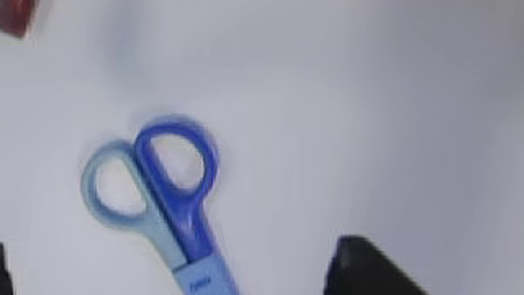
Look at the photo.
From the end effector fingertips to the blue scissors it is 7.3 inches.
